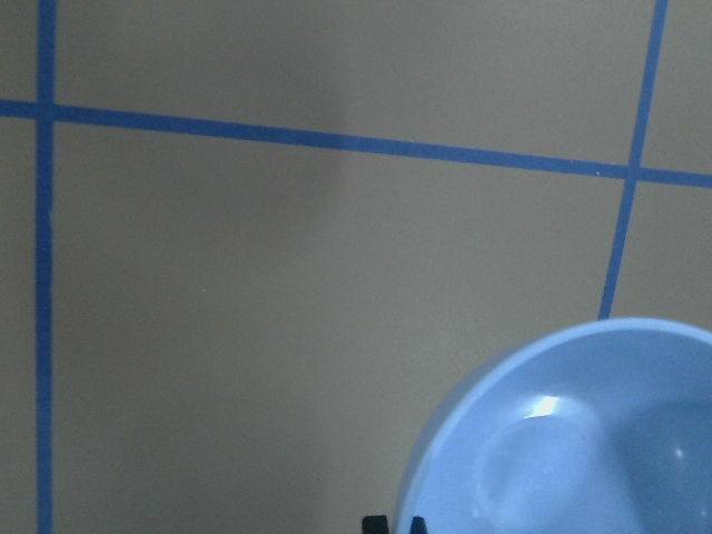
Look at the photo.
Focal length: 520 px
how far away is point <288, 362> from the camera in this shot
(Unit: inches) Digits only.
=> 14
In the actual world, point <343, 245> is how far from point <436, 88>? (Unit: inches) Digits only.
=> 5
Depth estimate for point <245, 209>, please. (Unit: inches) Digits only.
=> 13
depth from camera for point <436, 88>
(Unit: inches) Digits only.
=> 14
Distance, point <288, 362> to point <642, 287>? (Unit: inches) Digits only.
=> 11
